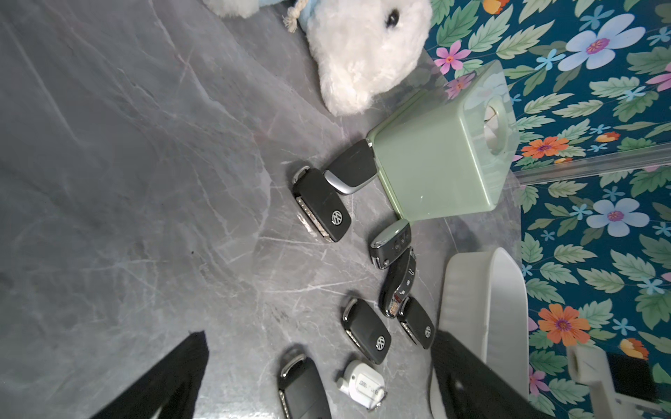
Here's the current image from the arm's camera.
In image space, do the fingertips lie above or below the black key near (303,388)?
above
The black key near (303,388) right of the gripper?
no
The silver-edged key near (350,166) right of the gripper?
yes
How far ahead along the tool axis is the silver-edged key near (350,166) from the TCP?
around 0.16 m
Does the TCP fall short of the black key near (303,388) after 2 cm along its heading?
yes
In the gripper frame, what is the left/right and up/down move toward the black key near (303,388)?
0.02 m to the left / 0.10 m down
